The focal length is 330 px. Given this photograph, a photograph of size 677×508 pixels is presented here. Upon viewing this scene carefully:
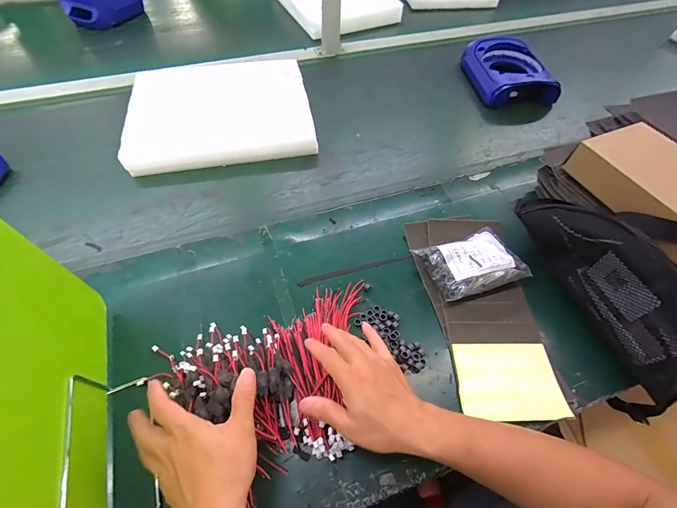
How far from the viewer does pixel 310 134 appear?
62.8 cm

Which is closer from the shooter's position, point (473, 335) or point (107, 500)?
point (107, 500)

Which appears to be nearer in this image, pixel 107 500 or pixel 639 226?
pixel 107 500

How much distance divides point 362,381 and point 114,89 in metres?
0.800

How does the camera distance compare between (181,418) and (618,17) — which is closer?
(181,418)

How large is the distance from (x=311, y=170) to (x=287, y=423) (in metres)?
0.433

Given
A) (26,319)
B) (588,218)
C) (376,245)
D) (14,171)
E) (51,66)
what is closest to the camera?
(26,319)

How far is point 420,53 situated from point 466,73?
0.415 feet

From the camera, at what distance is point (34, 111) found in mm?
653

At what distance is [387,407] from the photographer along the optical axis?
0.310 m

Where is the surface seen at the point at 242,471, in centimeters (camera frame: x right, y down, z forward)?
(-8.2, 18.5, 27.9)

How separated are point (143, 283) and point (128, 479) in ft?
0.793

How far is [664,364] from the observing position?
1.277 feet

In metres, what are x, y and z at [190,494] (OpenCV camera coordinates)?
(-0.121, 0.197, 0.269)

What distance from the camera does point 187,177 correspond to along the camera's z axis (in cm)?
60.2

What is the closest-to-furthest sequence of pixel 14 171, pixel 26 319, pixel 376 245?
pixel 26 319 < pixel 376 245 < pixel 14 171

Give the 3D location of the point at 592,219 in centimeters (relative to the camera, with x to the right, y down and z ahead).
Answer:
(32.5, -4.4, 41.8)

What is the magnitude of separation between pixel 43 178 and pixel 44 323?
42.1cm

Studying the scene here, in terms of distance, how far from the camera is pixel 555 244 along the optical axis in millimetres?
463

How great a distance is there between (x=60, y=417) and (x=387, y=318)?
361 millimetres

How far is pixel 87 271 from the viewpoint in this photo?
475 millimetres

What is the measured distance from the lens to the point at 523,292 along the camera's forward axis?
47.7 cm

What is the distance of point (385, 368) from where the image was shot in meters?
0.343
